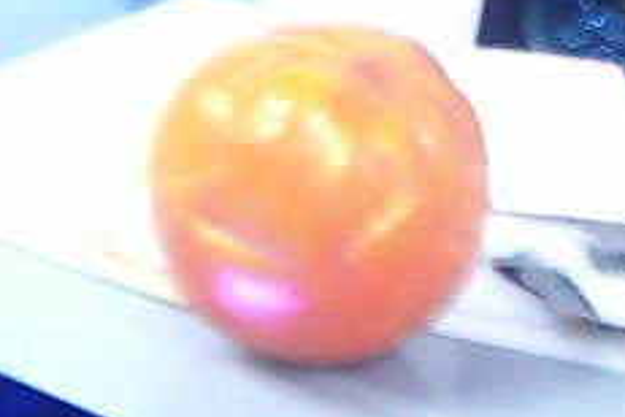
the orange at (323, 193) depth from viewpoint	24.8 centimetres
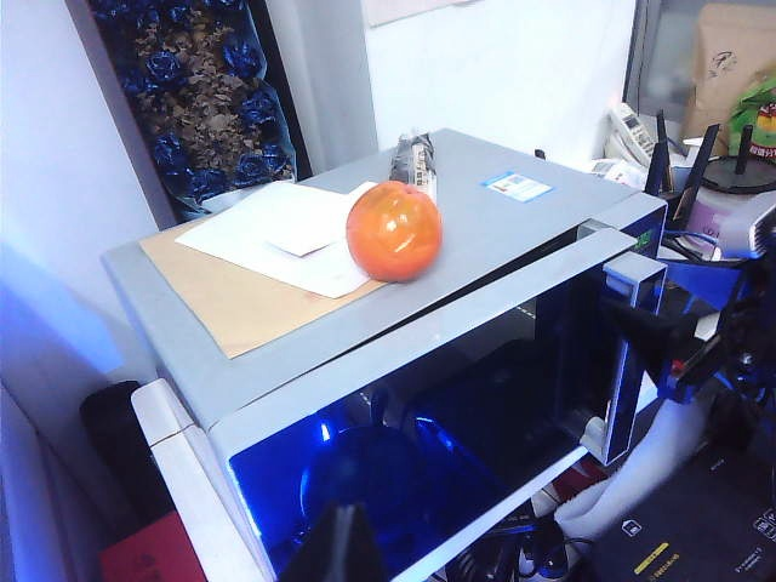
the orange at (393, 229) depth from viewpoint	40.5 centimetres
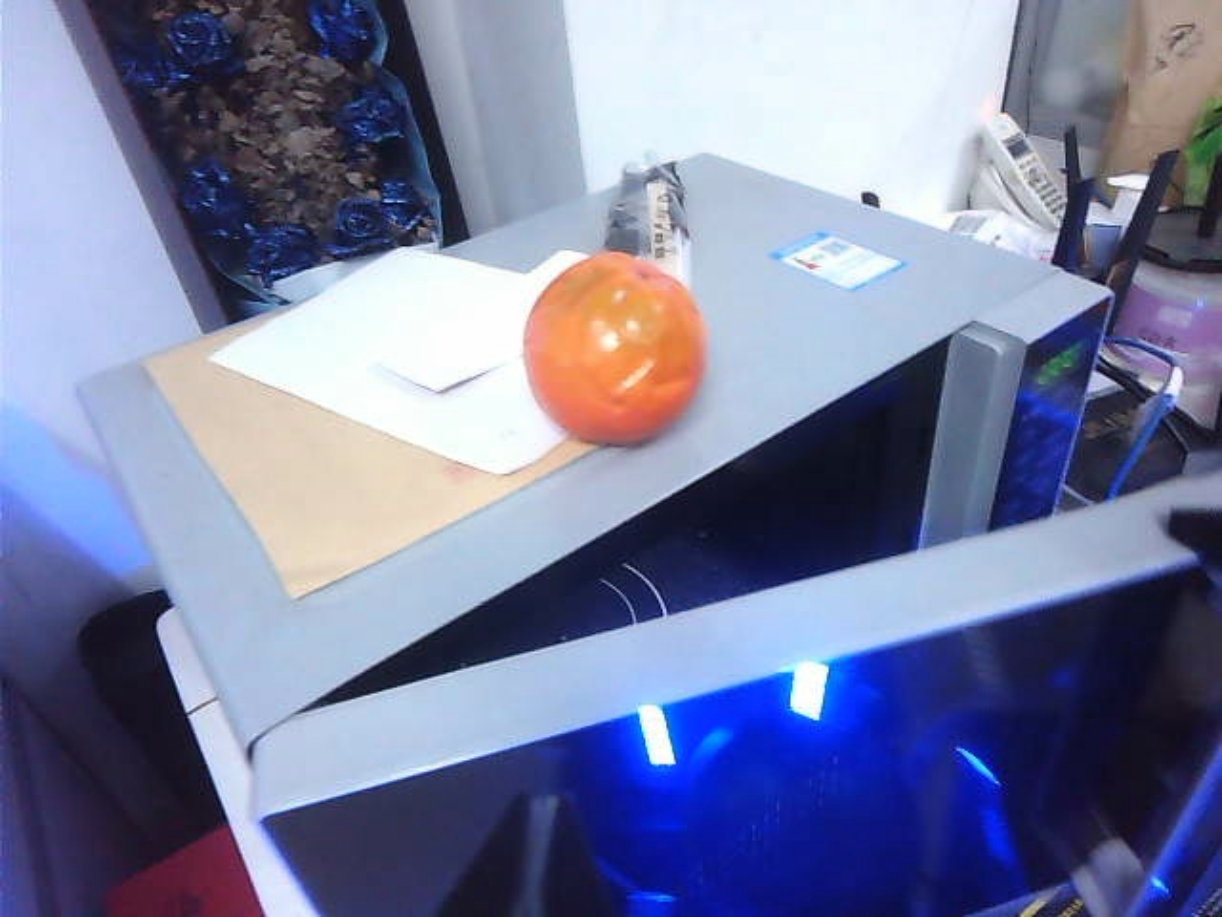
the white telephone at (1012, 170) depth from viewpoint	101.8 centimetres
